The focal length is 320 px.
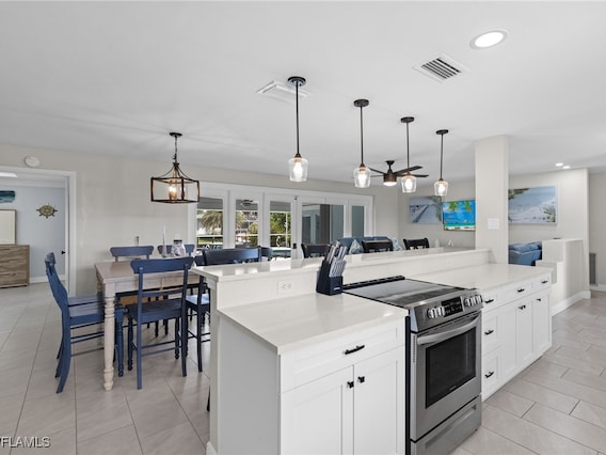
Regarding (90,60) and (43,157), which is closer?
(90,60)

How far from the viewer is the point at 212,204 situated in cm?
581

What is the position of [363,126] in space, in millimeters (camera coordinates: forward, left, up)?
(3367, -644, 1069)

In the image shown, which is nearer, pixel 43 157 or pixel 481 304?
pixel 481 304

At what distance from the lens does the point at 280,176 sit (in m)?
6.49

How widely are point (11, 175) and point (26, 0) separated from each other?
6.29m

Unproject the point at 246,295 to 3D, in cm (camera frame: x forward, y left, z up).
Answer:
(186, 32, -39)

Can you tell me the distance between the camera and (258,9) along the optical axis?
1.51 m

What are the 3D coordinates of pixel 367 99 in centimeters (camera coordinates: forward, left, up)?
(261, -53, 105)

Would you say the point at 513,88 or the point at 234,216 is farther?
the point at 234,216

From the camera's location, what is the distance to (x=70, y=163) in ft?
14.8

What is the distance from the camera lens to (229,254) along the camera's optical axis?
291cm

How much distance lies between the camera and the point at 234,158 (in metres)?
4.92

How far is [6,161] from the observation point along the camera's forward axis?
409 centimetres

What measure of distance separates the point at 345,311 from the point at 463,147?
11.4 feet

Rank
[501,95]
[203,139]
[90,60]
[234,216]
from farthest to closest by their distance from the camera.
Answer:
1. [234,216]
2. [203,139]
3. [501,95]
4. [90,60]

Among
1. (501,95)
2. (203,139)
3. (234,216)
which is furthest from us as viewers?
(234,216)

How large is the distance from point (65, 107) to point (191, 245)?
243 cm

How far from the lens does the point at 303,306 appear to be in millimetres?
1803

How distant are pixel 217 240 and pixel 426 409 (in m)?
4.75

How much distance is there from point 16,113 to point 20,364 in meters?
2.30

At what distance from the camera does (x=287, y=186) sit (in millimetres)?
6604

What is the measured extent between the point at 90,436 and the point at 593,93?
170 inches
